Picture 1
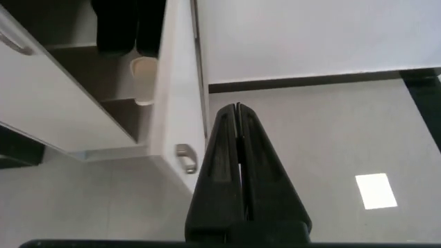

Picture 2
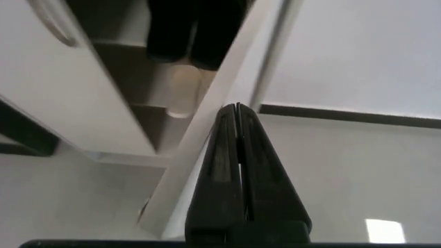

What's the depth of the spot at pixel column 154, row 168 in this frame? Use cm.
Approx. 88 cm.
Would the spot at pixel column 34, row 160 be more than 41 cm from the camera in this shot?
Yes.
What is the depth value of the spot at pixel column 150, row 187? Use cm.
Approx. 85 cm.
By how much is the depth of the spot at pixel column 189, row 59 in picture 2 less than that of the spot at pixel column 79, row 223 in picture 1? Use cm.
47 cm.
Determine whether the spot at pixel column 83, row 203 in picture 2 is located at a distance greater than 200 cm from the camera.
No.
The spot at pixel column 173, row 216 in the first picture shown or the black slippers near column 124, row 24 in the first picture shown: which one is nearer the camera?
The black slippers near column 124, row 24 in the first picture shown.
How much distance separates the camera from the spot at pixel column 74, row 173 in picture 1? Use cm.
Approx. 93 cm.
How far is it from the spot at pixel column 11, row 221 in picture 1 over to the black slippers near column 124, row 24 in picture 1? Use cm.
Approx. 93 cm.
